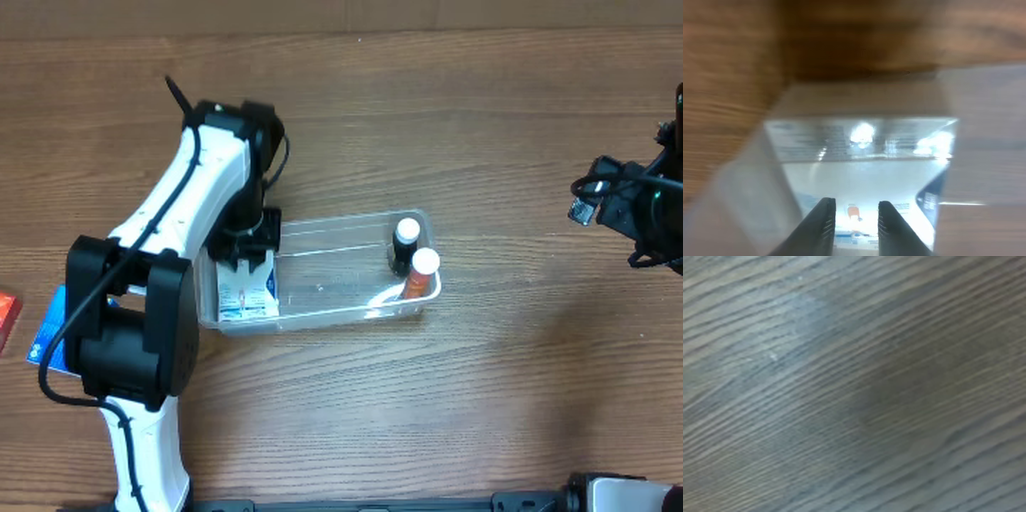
What distance is there between the spot at (x=846, y=417) and the spot at (x=948, y=348), in cm? Just the number.

7.8

What distance is there between the spot at (x=910, y=370) and the spot at (x=1005, y=289), in cm? Just the number.

7.4

What distance is there between the spot at (x=906, y=481) and the spot at (x=942, y=353), in cm? Just the number.

8.9

I'd like the distance from the camera to the spot at (x=910, y=370). Use cm. Just the number.

34.0

depth of the spot at (x=942, y=353)
Use cm. Just the number.

33.9

Quick one: depth of the spot at (x=1015, y=505), in cm? Just the number.

35.8

In this picture, how far from the camera is the spot at (x=906, y=481), in cm? Just the number.

35.4

Tell me the distance between the camera and the spot at (x=846, y=417). Use cm. Just the number.

34.5

